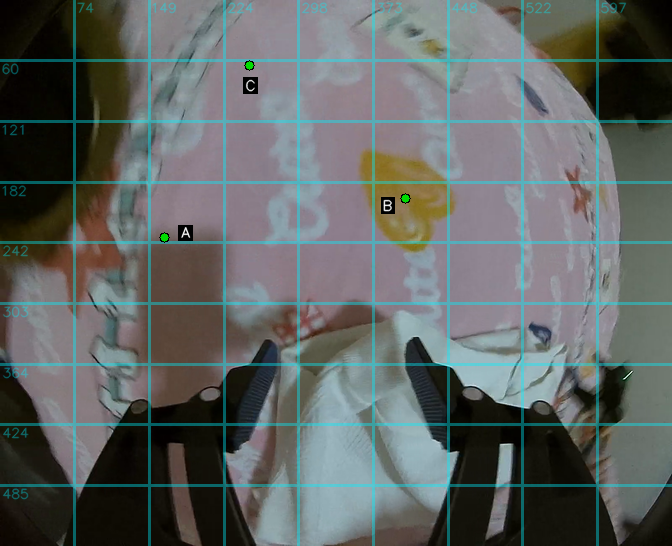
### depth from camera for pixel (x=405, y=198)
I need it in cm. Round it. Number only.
26

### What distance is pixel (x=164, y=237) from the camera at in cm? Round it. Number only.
19

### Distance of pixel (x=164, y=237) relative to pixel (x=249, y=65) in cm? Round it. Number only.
20

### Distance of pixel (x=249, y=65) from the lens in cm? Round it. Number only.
20

